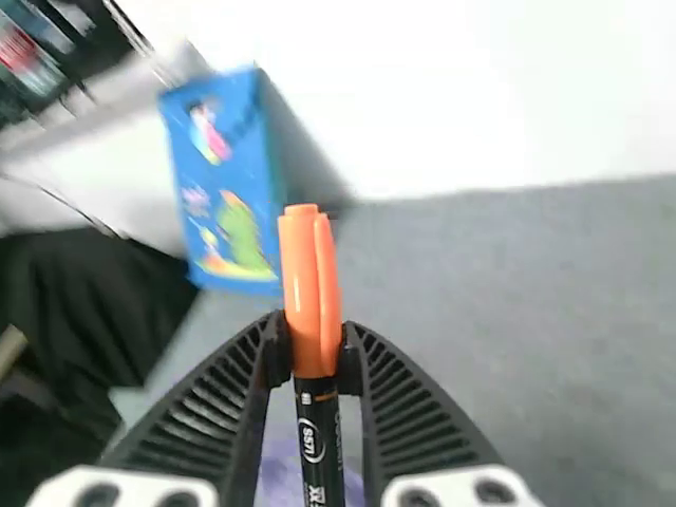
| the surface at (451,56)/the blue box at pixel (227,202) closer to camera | surface at (451,56) |
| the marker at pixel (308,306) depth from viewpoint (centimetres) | 12.7 |
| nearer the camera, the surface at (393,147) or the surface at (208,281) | surface at (393,147) |
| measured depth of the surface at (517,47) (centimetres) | 42.1 |
